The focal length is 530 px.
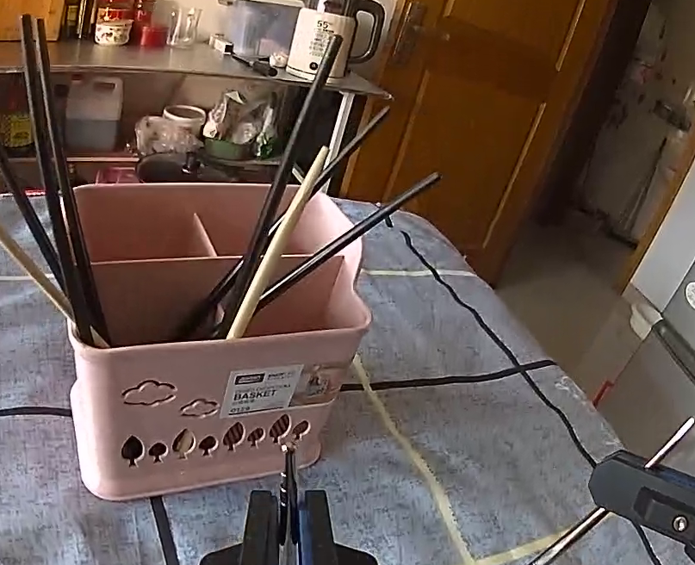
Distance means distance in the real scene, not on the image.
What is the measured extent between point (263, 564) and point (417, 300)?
440 mm

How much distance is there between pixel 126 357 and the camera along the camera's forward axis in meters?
0.206

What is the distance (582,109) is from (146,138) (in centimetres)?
254.1

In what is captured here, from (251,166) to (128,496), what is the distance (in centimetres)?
141.7

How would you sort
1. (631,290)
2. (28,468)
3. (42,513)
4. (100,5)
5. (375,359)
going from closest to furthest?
(42,513)
(28,468)
(375,359)
(100,5)
(631,290)

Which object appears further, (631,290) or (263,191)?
(631,290)

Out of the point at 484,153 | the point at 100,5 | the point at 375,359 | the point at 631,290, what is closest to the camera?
the point at 375,359

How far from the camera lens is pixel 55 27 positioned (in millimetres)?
1182

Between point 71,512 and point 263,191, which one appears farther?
point 263,191

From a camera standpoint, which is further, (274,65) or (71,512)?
(274,65)

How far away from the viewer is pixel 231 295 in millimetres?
245

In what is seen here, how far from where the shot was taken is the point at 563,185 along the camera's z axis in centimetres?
317.1

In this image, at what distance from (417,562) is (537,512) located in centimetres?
10.8

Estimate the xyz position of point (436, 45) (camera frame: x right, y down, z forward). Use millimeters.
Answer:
(265, -692, 1414)

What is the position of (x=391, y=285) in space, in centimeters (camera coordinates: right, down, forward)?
(4.4, 0.3, 52.8)

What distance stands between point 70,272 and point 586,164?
3.534 metres

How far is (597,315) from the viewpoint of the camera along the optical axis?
2445 mm

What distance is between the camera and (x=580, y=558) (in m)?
0.306

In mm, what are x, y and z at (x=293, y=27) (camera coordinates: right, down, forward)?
(-129, -703, 1323)

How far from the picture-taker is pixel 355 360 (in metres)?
0.409

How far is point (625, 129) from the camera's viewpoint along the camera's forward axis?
10.517 feet

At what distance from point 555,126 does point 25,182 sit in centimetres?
177.3

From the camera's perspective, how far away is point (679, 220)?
2.424 m
